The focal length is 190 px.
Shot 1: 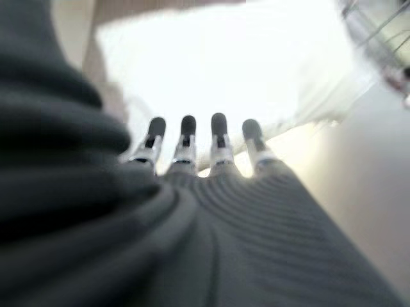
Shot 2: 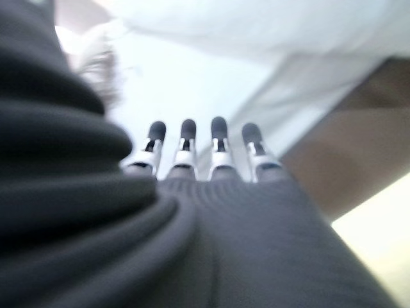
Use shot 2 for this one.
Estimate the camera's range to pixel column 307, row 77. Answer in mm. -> Depth: 231 mm.
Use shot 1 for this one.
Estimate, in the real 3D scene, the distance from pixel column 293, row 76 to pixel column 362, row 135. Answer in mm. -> I'd say 443 mm.
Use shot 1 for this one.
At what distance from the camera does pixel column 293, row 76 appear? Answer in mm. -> That's 449 mm.
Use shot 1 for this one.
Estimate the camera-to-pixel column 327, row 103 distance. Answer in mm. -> 522 mm from the camera.
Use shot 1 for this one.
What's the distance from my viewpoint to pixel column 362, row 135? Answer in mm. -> Depth: 669 mm.
